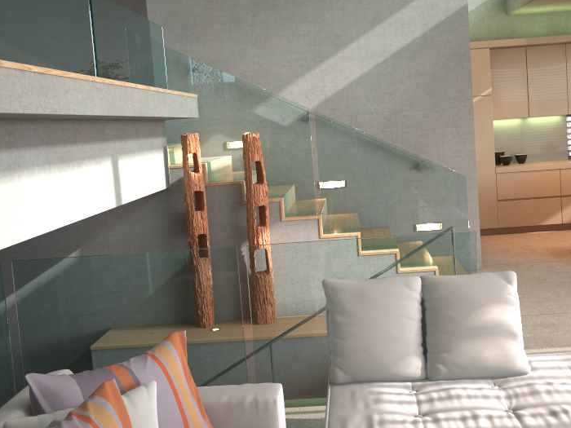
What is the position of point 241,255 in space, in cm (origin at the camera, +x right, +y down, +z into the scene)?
(-38, 36, 629)

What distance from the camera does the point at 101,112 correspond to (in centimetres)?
376

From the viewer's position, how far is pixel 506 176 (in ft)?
30.8

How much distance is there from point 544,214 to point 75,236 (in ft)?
19.9

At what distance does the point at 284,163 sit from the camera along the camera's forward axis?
20.5 feet

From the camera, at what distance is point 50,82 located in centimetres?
314

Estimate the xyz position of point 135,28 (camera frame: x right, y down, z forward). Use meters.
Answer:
(-1.07, -1.34, 5.19)

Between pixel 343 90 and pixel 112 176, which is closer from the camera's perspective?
pixel 112 176

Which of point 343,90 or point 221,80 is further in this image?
point 343,90

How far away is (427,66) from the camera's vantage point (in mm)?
7323

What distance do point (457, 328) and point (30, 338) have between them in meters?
2.52

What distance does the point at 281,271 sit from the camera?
13.8ft

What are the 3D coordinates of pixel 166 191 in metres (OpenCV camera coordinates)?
(-1.02, -0.20, 6.28)

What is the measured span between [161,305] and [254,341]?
58cm

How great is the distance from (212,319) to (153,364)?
4.84ft

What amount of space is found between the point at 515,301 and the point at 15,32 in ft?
8.68

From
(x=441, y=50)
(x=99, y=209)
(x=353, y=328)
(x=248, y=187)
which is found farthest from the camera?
(x=441, y=50)

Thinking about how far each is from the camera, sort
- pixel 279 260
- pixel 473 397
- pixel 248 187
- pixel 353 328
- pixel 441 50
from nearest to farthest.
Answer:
pixel 473 397 < pixel 353 328 < pixel 279 260 < pixel 248 187 < pixel 441 50

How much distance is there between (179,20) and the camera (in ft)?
24.6

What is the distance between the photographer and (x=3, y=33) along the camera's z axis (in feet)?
10.5

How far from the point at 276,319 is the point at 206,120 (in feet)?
8.36

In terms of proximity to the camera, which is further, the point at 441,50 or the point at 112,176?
the point at 441,50

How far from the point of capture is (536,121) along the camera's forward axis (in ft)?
32.4
